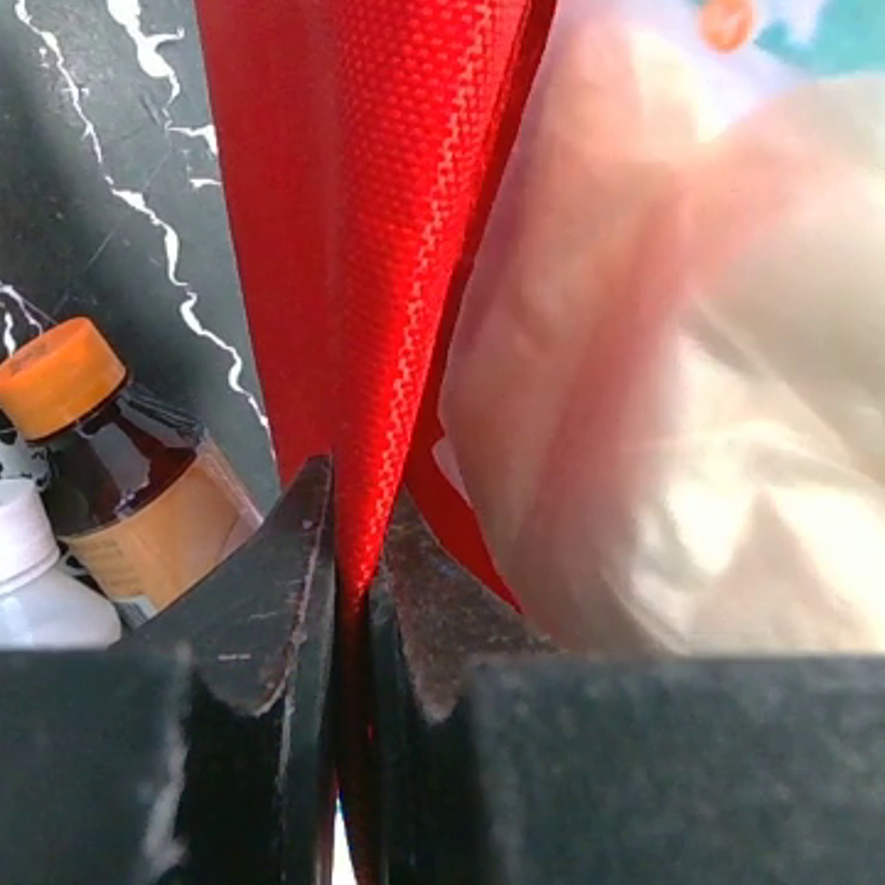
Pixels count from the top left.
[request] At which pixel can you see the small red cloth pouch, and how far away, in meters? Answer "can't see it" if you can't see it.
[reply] <372, 92>, 0.09 metres
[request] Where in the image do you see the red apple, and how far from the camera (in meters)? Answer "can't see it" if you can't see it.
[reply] can't see it
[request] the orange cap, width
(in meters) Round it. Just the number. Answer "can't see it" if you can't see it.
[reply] 0.03
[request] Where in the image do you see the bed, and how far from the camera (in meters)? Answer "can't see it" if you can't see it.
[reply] can't see it
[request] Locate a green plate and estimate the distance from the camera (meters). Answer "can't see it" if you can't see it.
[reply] can't see it
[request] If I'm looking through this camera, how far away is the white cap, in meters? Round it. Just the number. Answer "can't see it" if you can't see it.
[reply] 0.21
